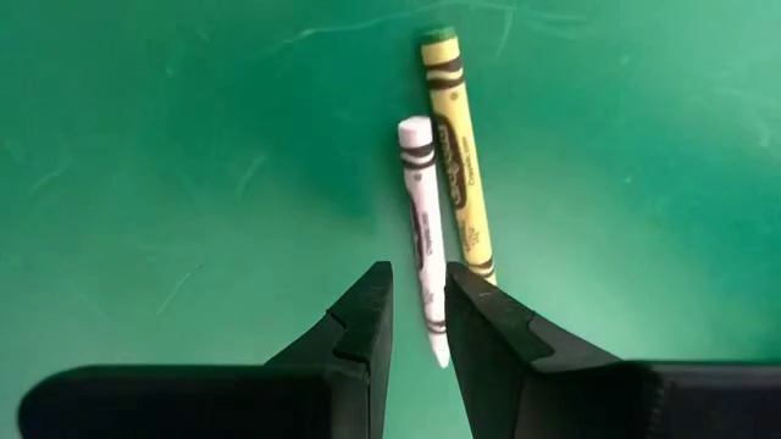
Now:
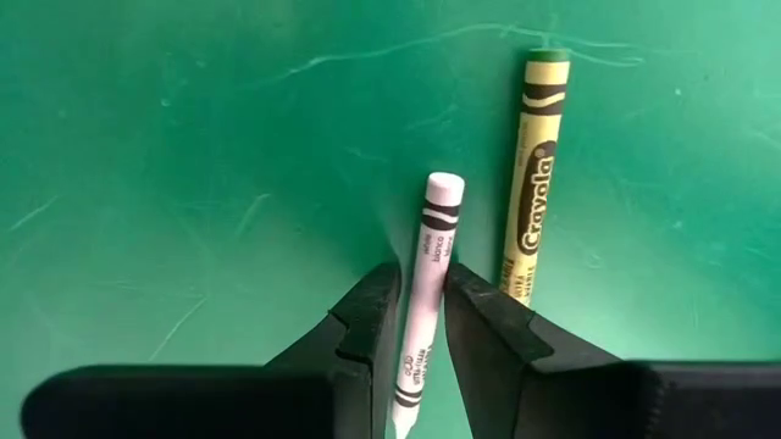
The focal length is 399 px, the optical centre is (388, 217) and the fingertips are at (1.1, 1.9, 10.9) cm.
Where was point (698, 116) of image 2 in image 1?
[643, 82]
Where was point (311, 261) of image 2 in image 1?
[305, 219]
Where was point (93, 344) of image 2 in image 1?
[99, 306]
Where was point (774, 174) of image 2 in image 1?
[709, 134]
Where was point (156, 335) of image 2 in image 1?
[160, 295]
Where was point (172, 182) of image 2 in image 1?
[177, 147]
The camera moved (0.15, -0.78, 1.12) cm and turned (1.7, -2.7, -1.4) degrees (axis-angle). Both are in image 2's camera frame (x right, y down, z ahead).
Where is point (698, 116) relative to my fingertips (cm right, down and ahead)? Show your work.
Same point in image 1: (643, 82)
Lens distortion: small
With the camera's turn undone = (643, 82) rotated by (-1.7, 2.7, 1.4) degrees = (671, 98)
Disparity in x = 671 - 698 = -27 px
Pixels from centre = 671 - 388 = 283 px
Depth = (focal length * move right - pixels from centre * move ahead) / disparity = (399 * 0.15 - 283 * 1.12) / (-27) = (59.85 - 316.96) / (-27) = -257.11 / (-27) = 9.5 cm
Right of the camera = (x - centre x) * depth / focal length = (698 - 388) * 9.5 / 399 = 7.4 cm
Down from the camera = (y - centre y) * depth / focal length = (116 - 217) * 9.5 / 399 = -2.4 cm
From the fingertips = (right, down, depth) - fingertips = (7.4, -2.4, 9.5) - (1.1, 1.9, 10.9) = (6.3, -4.3, -1.4) cm
Would the fingertips close on that exact spot? no
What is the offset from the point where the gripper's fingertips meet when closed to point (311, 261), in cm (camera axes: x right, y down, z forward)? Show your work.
Same point in image 1: (305, 219)
Lens distortion: small
With the camera's turn undone = (305, 219) rotated by (-1.7, 2.7, 1.4) degrees = (324, 229)
Disparity in y = 229 - 261 = -32 px
Pixels from centre = 229 - 217 = 12 px
Depth = (focal length * move down - pixels from centre * move ahead) / disparity = (399 * (-0.78) - 12 * 1.12) / (-32) = (-311.22 - 13.44) / (-32) = -324.66 / (-32) = 10.1 cm
Right of the camera = (x - centre x) * depth / focal length = (311 - 388) * 10.1 / 399 = -1.9 cm
Down from the camera = (y - centre y) * depth / focal length = (261 - 217) * 10.1 / 399 = 1.1 cm
From the fingertips = (right, down, depth) - fingertips = (-1.9, 1.1, 10.1) - (1.1, 1.9, 10.9) = (-3.0, -0.8, -0.8) cm
Would the fingertips close on that exact spot? maybe
